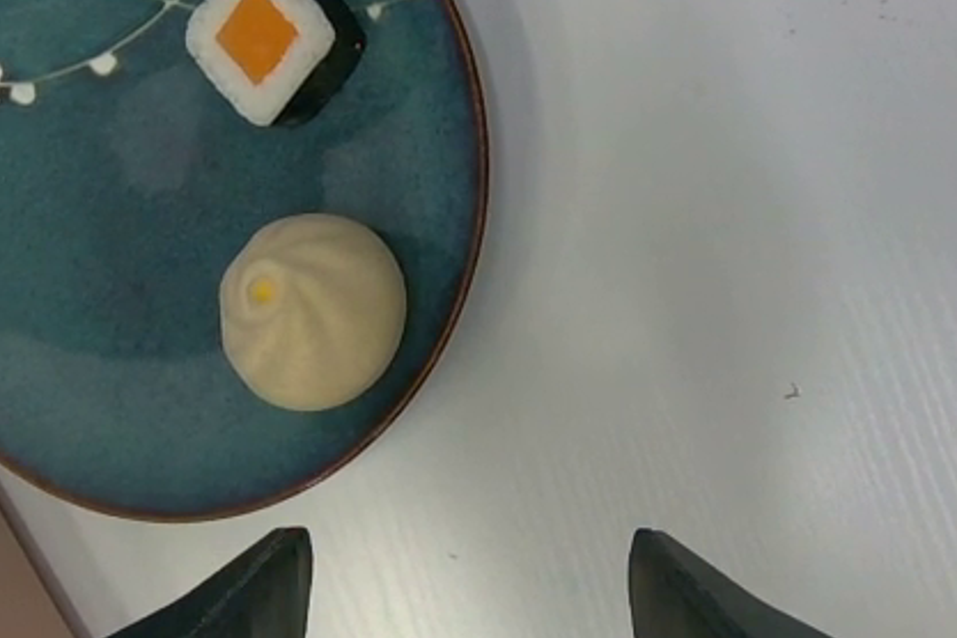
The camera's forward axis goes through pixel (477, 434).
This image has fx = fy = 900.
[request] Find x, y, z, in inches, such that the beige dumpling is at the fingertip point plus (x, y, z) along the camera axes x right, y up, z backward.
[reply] (-1.7, 2.3, -3.9)
